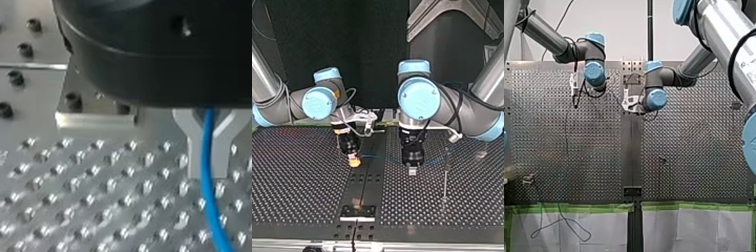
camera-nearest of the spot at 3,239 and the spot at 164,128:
spot at 3,239
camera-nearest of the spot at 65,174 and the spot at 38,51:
spot at 65,174
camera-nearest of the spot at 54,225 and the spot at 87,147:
spot at 54,225
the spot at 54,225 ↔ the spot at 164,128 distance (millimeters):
90
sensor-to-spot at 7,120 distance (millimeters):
304
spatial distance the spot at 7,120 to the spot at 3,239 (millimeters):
86
